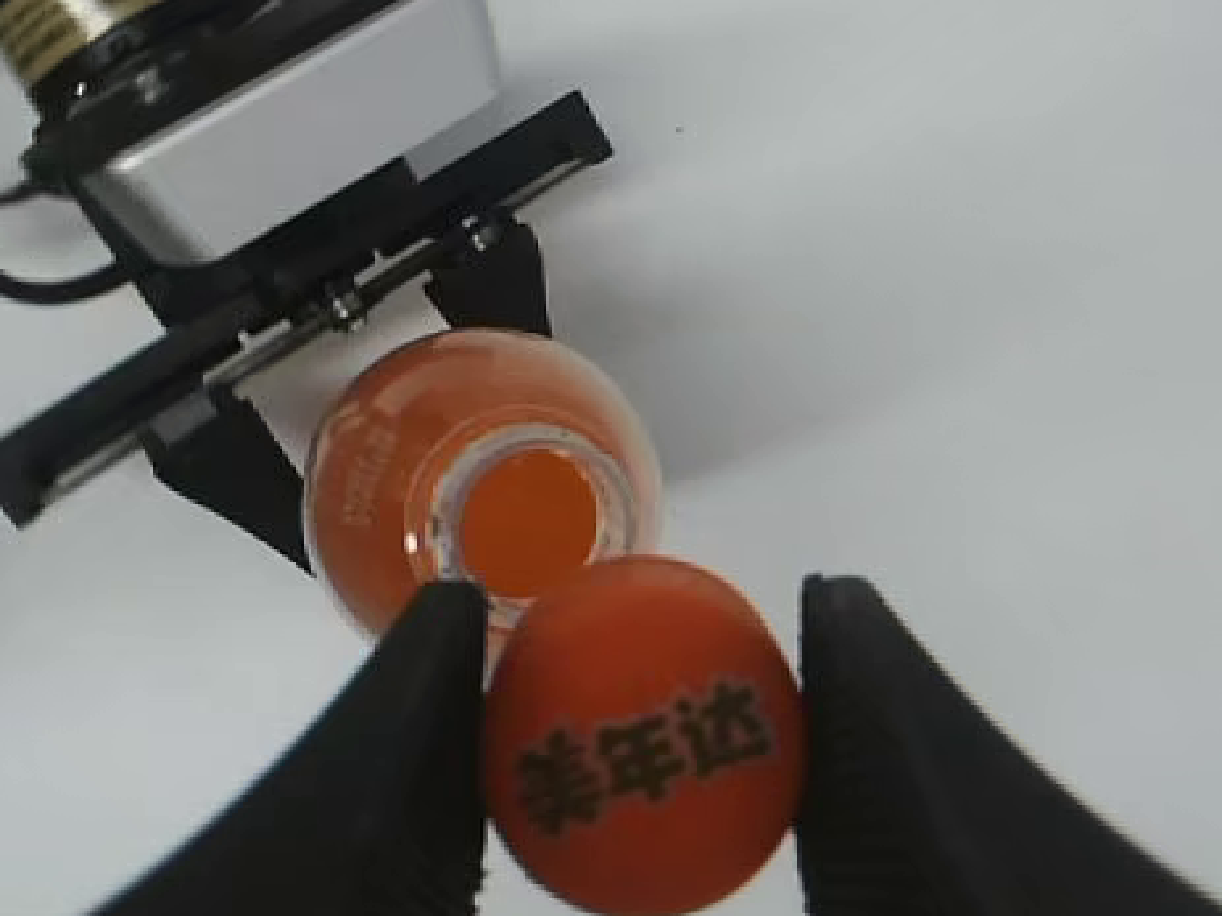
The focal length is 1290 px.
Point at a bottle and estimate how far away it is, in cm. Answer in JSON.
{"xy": [481, 458], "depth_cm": 17.4}
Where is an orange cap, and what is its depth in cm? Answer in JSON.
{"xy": [645, 729], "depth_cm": 10.8}
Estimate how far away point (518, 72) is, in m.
0.400
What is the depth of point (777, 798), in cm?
11.0
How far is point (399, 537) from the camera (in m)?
0.178
